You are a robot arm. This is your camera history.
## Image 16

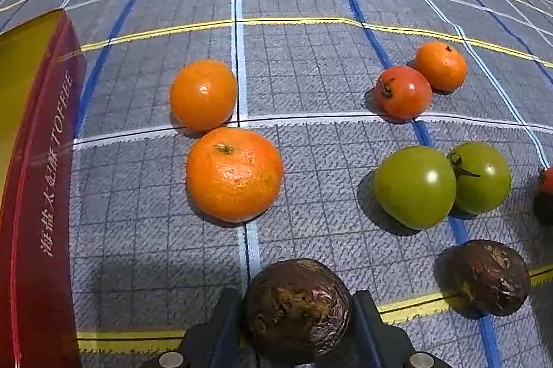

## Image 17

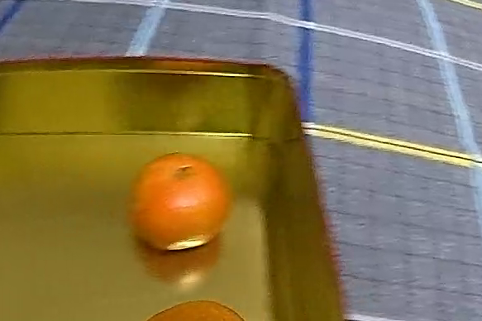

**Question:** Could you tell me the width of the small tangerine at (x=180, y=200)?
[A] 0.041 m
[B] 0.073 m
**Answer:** [A]

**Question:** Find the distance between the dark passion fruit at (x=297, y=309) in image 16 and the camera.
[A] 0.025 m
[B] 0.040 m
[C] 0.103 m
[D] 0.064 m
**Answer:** [C]

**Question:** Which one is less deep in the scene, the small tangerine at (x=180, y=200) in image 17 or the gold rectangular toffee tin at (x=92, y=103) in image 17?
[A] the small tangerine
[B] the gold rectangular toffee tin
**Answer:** [A]

